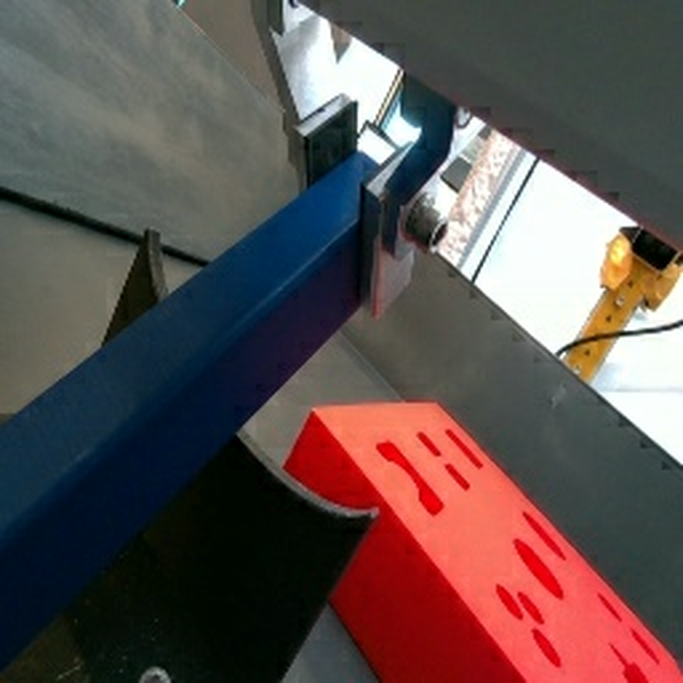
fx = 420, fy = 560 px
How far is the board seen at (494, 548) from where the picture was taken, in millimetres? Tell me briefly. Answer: 235 mm.
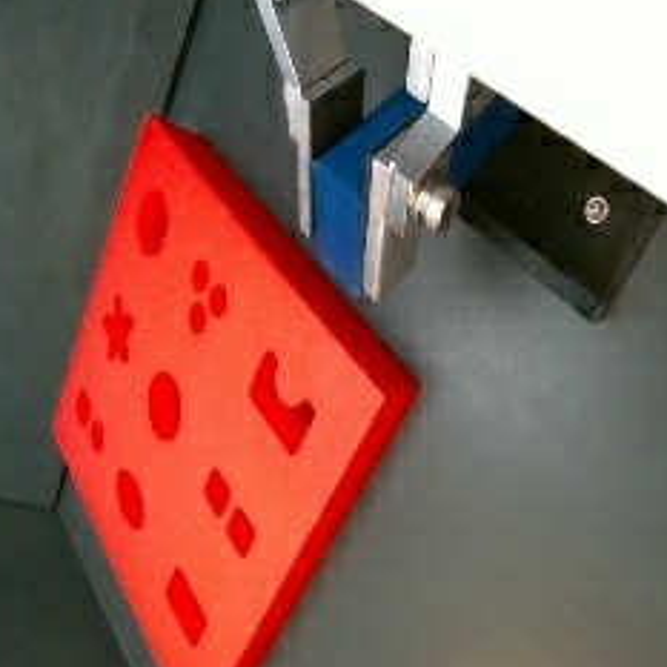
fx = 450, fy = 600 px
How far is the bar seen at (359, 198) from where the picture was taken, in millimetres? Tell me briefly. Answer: 129 mm.
